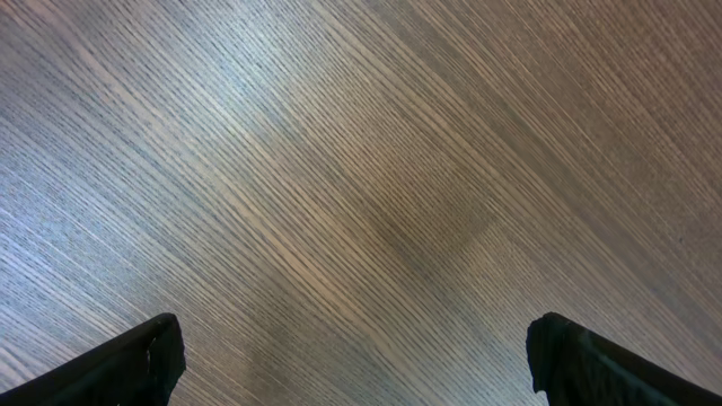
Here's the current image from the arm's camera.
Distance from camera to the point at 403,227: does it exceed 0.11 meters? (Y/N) Y
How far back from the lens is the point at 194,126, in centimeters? approx. 17.6 centimeters
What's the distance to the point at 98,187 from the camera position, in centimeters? approx. 17.4 centimeters
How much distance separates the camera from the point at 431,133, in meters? approx. 0.189 meters
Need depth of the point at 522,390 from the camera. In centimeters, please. approx. 21.1 centimeters
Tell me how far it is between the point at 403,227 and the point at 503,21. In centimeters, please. approx. 11.8 centimeters
